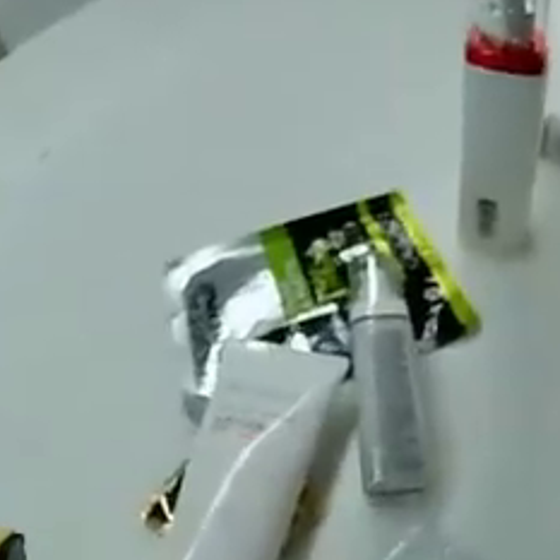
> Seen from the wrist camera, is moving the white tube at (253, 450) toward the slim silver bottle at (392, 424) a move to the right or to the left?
right
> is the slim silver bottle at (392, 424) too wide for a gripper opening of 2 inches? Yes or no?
No.
